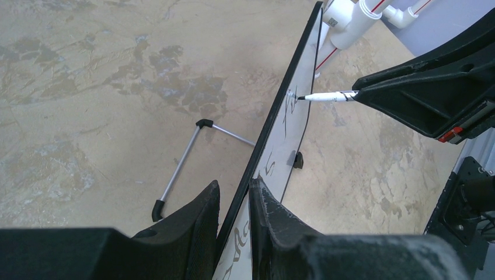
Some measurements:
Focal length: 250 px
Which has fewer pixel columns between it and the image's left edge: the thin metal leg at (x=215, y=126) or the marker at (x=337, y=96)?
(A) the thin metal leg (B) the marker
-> (A) the thin metal leg
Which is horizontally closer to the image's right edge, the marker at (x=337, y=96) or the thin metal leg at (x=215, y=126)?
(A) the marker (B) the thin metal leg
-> (A) the marker
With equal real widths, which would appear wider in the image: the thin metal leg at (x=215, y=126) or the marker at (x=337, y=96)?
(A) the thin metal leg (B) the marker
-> (B) the marker
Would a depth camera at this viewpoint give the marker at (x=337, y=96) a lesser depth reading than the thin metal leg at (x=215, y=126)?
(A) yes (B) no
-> (A) yes
